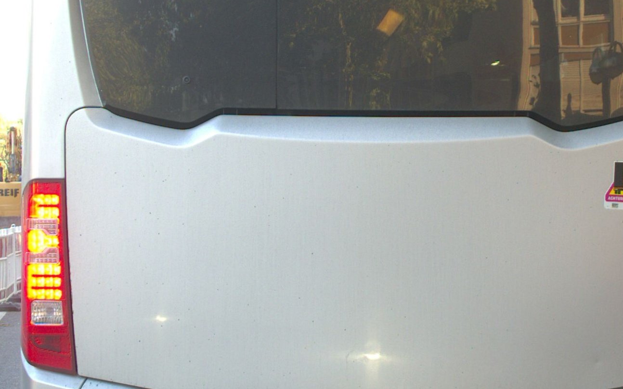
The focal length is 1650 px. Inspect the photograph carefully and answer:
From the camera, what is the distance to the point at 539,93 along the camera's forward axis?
18.8 ft

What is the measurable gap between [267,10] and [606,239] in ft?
4.65

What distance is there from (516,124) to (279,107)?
0.84 metres

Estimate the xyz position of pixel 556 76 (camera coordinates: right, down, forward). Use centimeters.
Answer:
(85, -41, 575)

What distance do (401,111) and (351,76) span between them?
216 mm

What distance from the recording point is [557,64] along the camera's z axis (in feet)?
18.9

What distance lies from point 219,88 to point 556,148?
1.19m

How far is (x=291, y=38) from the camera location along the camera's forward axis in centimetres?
570

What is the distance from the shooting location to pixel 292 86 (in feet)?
18.8

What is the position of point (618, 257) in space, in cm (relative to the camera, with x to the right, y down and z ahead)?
(107, 22, 575)

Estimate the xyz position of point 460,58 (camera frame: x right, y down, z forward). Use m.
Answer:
(0.51, -0.47, 5.72)

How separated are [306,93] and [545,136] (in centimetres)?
84

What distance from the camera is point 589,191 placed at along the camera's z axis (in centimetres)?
574

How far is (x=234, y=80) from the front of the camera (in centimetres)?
572

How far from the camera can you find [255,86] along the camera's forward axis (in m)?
5.71

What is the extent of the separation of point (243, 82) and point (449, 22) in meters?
0.74

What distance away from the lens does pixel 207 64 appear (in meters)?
5.72

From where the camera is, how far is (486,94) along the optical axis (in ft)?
18.8
